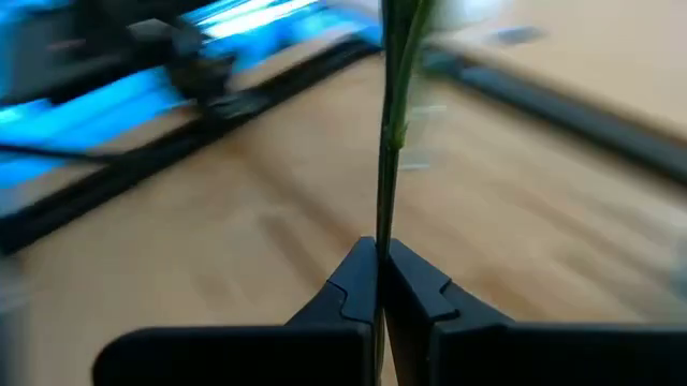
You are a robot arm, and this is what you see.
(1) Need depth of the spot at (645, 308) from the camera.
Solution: 339mm
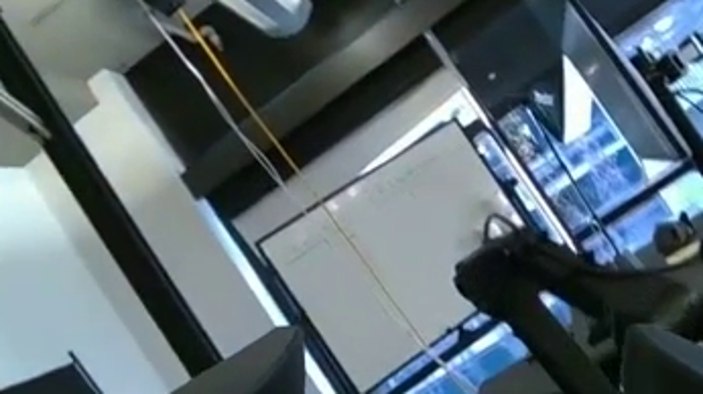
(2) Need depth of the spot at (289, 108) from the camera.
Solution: 3631mm
